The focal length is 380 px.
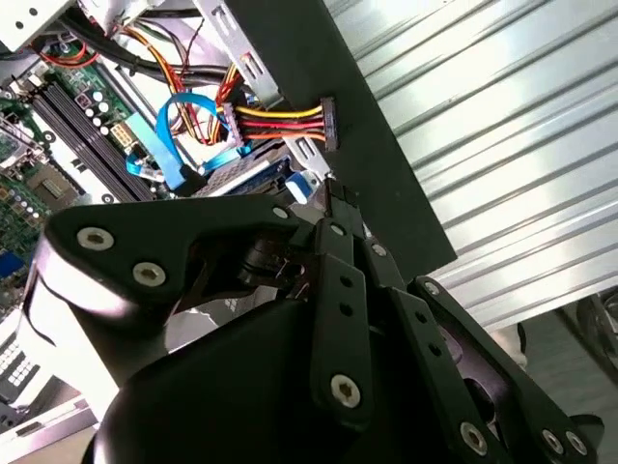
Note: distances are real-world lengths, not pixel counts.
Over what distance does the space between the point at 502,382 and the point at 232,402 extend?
0.071 meters

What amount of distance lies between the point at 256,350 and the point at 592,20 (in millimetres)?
402

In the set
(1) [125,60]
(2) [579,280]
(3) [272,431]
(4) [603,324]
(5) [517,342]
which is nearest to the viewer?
(3) [272,431]

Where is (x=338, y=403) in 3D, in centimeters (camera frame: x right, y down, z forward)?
(0.5, 2.8, 6.2)

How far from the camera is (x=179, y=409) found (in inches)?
2.24

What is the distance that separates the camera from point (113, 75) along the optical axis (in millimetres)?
337

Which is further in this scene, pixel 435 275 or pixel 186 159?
pixel 435 275

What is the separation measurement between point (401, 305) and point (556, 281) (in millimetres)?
447

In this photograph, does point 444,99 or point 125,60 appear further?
point 444,99

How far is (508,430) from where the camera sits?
0.292 feet

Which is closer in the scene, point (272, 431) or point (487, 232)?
point (272, 431)

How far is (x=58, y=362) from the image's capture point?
0.236 feet

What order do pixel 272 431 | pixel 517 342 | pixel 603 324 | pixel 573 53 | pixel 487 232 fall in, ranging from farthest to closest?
pixel 517 342 → pixel 603 324 → pixel 487 232 → pixel 573 53 → pixel 272 431

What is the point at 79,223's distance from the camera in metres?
0.073

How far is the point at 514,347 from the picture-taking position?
30.53 inches

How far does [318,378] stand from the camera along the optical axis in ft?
0.210

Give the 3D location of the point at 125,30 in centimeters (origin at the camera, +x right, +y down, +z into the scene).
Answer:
(-13.5, -14.7, 27.9)

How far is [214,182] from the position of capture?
271 mm

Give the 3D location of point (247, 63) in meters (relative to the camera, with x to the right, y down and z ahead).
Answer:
(-0.029, -0.079, 0.181)

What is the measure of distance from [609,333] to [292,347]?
0.782 meters

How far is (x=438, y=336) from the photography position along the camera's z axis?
0.092 m

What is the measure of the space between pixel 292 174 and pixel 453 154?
0.222 metres

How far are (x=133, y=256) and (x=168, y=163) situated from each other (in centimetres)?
10.8
